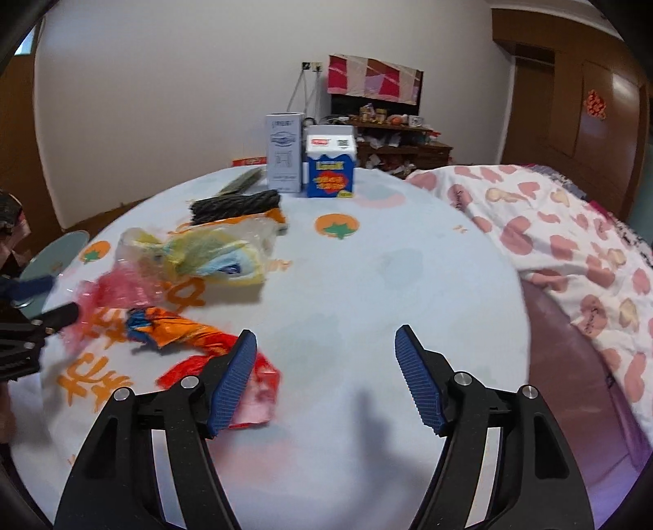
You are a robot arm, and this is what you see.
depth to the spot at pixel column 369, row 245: 275 millimeters
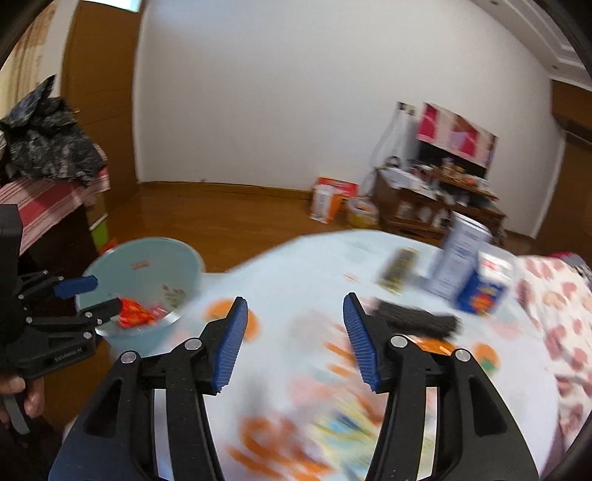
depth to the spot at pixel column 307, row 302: 283 millimeters
